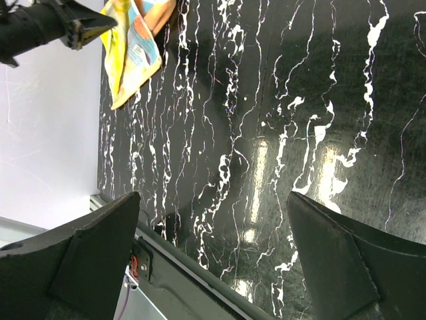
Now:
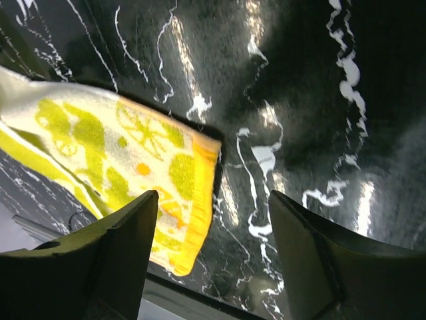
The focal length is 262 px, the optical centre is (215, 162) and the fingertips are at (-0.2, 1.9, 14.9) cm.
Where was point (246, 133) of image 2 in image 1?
[315, 117]
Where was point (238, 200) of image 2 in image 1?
[294, 165]
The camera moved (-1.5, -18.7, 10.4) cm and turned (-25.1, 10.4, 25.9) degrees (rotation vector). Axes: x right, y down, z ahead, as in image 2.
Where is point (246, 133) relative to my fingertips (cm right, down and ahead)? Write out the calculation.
Match in image 1: (315, 117)
Lens distortion: small
Corrected for the turn = (315, 117) rotated by (25.1, -10.4, -25.9) degrees = (218, -50)
Shift in y = -50 - 133 = -183 px
Pixels from centre = -50 - 162 = -212 px
Depth = (focal length * move down - pixels from centre * move ahead) / shift = (262 * (-18.7) - (-212) * 10.4) / (-183) = (-4899.4 - (-2204.8)) / (-183) = -2694.6 / (-183) = 14.7 cm
Right of the camera = (x - centre x) * depth / focal length = (246 - 215) * 14.7 / 262 = 1.7 cm
Down from the camera = (y - centre y) * depth / focal length = (133 - 162) * 14.7 / 262 = -1.6 cm
Offset = (right, down, depth) - fingertips = (1.7, -1.6, 14.7) - (-0.2, 1.9, 14.9) = (1.9, -3.5, -0.2) cm
Is that point where the fingertips would close? no
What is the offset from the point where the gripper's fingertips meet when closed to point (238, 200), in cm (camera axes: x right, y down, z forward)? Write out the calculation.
Match in image 1: (294, 165)
Lens distortion: small
Corrected for the turn = (294, 165) rotated by (25.1, -10.4, -25.9) degrees = (217, 20)
Shift in y = 20 - 200 = -180 px
Pixels from centre = 20 - 162 = -142 px
Depth = (focal length * move down - pixels from centre * move ahead) / shift = (262 * (-18.7) - (-142) * 10.4) / (-180) = (-4899.4 - (-1476.8)) / (-180) = -3422.6 / (-180) = 19.0 cm
Right of the camera = (x - centre x) * depth / focal length = (238 - 215) * 19.0 / 262 = 1.7 cm
Down from the camera = (y - centre y) * depth / focal length = (200 - 162) * 19.0 / 262 = 2.8 cm
Offset = (right, down, depth) - fingertips = (1.7, 2.8, 19.0) - (-0.2, 1.9, 14.9) = (1.9, 0.9, 4.1) cm
Is that point where the fingertips would close? no
